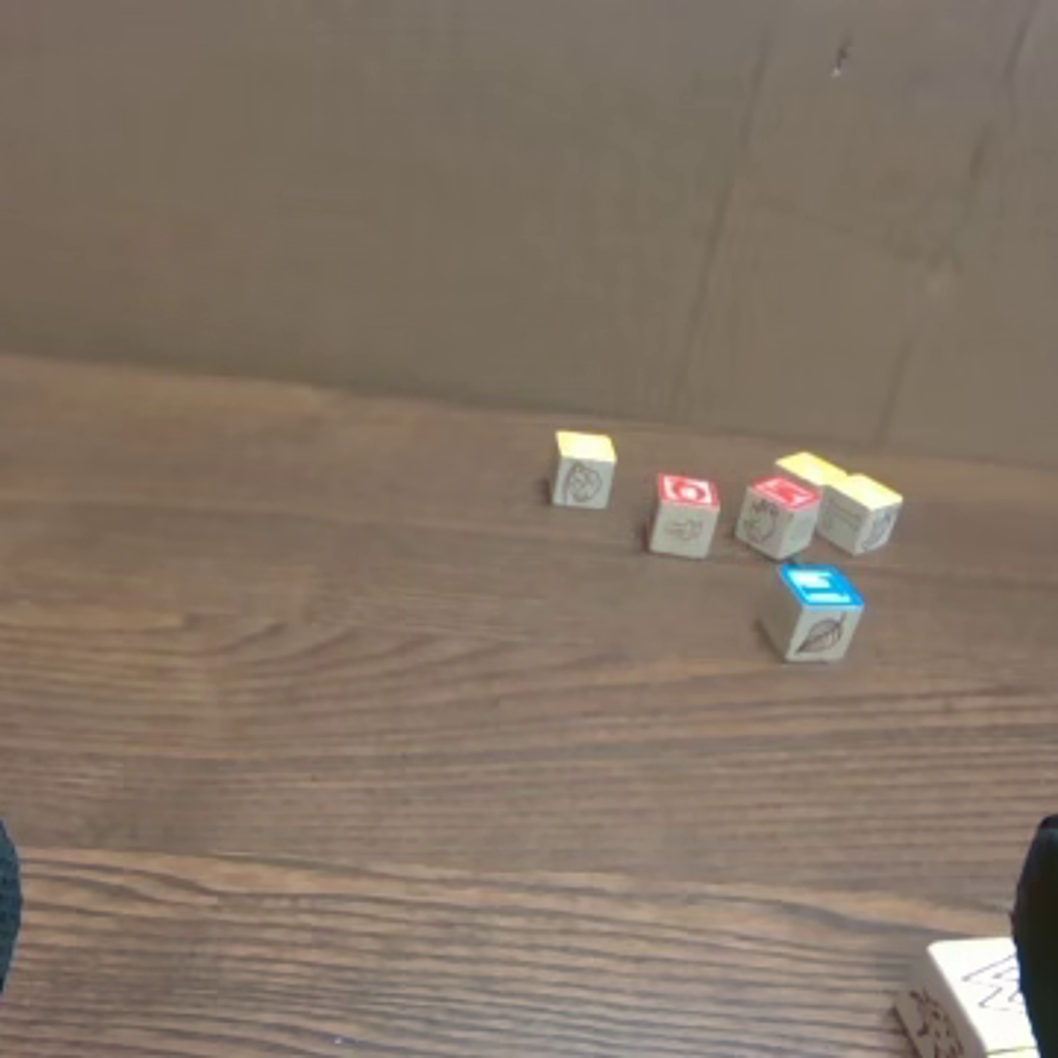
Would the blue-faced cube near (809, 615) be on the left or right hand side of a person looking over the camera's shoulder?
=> Right
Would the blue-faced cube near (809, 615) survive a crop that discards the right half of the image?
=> No
